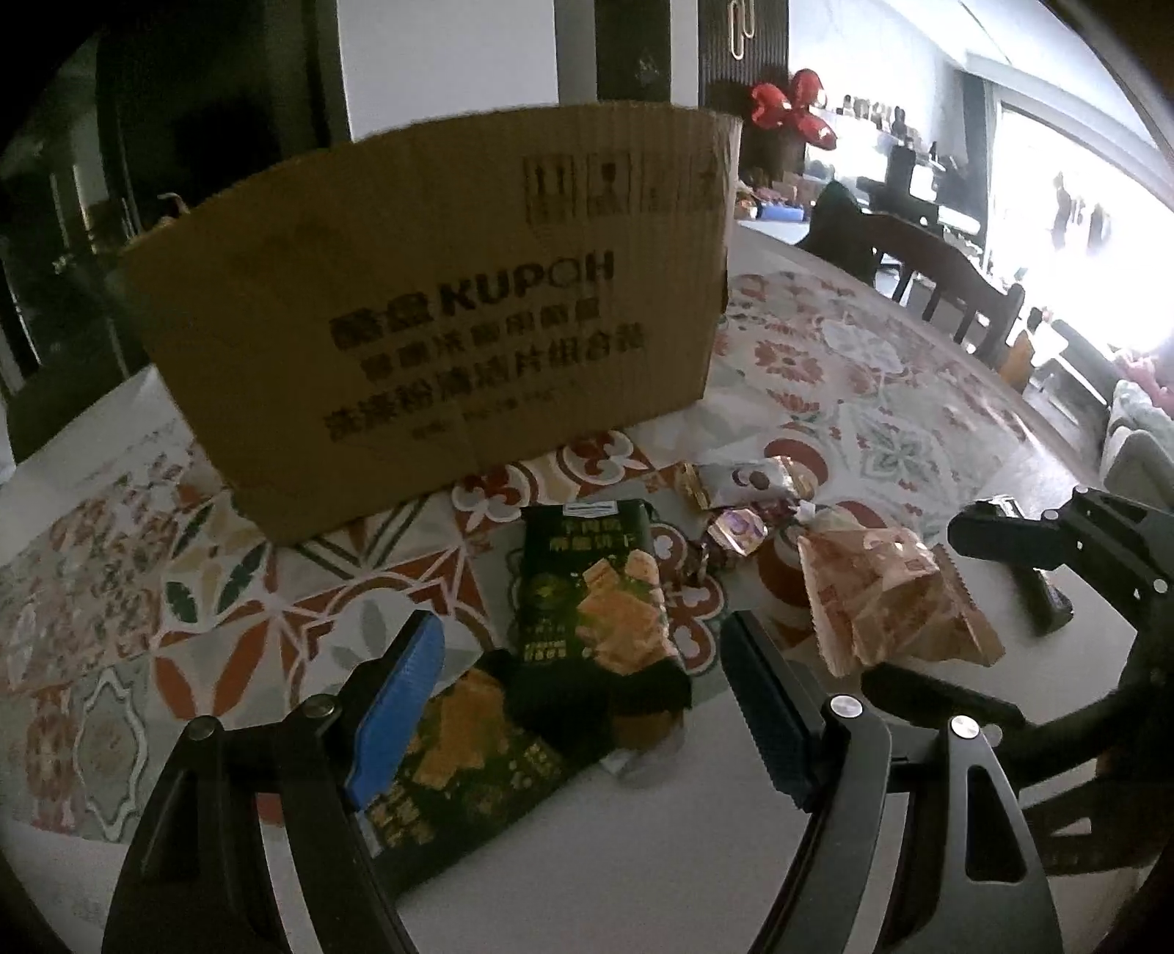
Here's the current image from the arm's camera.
Which way should the camera turn, left or right, for the tall cardboard box located at 401,312 to leave the frame before whatever is at the centre of the current view does?
Right.
If the tall cardboard box located at 401,312 were pushed to the right in the image, would it end up nearer the photo's centre?
Yes.
